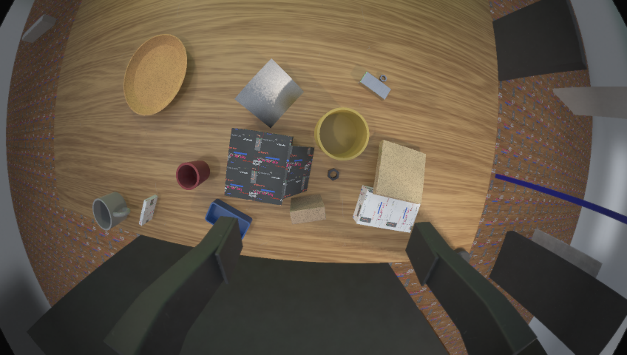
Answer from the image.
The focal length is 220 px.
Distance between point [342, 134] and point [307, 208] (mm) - 147 millimetres
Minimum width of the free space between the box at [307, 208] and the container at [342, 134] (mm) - 73 millimetres
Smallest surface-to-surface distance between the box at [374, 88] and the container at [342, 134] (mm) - 62 millimetres
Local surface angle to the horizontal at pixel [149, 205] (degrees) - 89°
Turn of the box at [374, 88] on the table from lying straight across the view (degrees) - 32°
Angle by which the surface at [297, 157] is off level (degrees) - 62°
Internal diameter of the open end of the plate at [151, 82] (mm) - 168 millimetres
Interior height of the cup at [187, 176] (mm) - 52 millimetres
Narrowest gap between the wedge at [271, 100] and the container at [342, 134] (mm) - 54 millimetres
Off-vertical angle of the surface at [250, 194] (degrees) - 90°
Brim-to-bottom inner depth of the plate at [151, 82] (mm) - 17 millimetres
